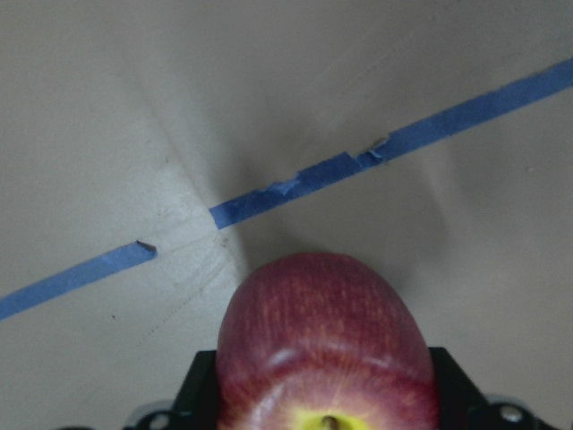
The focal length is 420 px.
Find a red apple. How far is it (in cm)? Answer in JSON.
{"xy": [323, 349], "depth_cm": 11.7}
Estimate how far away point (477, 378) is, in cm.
19.6
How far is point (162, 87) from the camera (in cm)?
14.5
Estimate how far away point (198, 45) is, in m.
0.139
